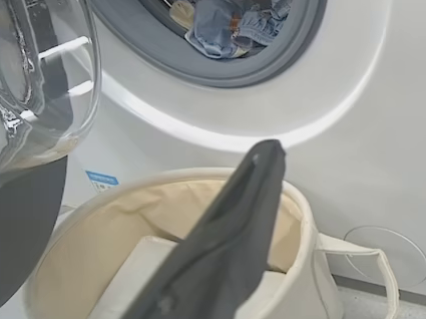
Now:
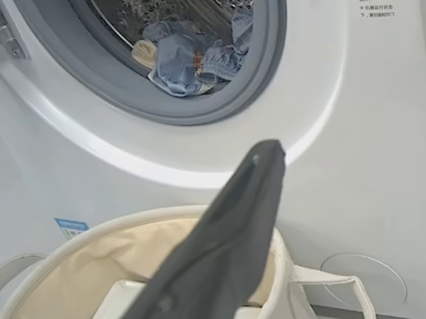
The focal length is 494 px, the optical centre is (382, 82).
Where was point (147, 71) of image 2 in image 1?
[184, 31]
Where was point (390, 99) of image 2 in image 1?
out of view
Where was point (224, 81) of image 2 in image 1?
[259, 46]
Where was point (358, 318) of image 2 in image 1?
[378, 291]
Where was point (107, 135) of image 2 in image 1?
[142, 92]
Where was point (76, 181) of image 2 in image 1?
[109, 135]
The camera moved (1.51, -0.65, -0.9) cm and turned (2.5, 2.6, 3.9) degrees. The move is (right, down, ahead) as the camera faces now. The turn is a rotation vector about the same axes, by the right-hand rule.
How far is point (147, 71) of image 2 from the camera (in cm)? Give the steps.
Match in image 1: (184, 31)
Lens distortion: small
Corrected for the turn = (184, 31) rotated by (-2.5, -2.6, -3.9) degrees = (156, 66)
Shift in x = 156 - 147 = 9 px, too small to triangulate
Depth: about 64.4 cm
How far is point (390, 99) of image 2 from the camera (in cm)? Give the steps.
Match in image 1: out of view, so can't triangulate
Depth: about 46.2 cm
